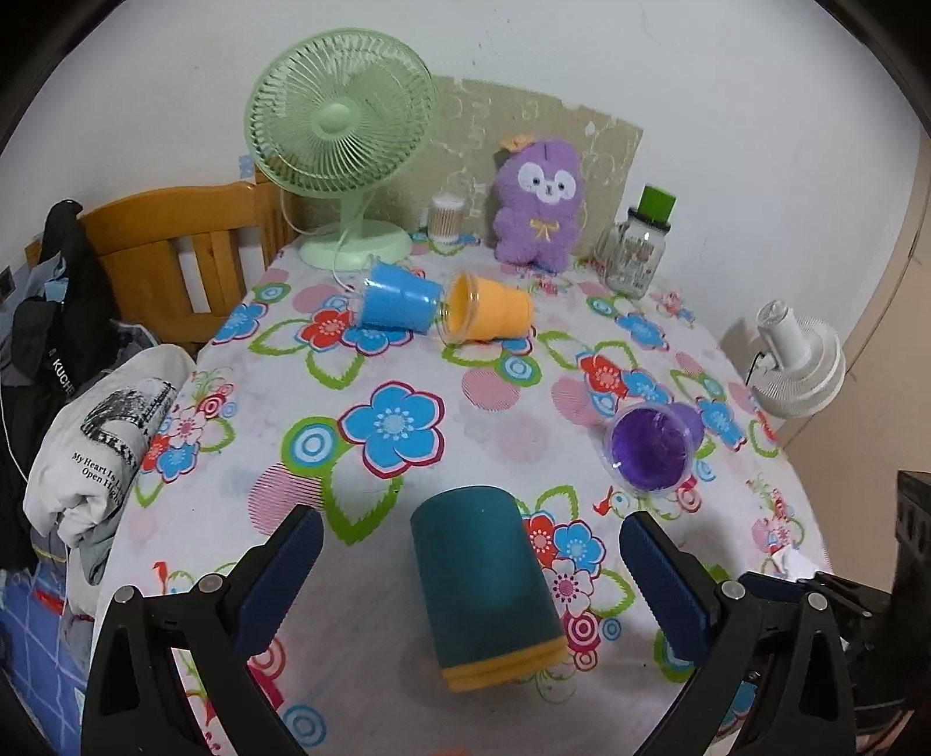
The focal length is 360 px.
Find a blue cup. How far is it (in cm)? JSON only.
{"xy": [395, 298], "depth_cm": 32.6}
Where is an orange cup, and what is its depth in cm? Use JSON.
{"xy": [480, 308], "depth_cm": 32.0}
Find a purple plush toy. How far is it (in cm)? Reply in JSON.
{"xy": [538, 185], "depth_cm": 45.2}
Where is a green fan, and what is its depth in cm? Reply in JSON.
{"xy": [341, 111], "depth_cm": 25.4}
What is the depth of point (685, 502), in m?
0.269
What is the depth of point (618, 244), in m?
0.489
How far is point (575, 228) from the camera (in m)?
0.500
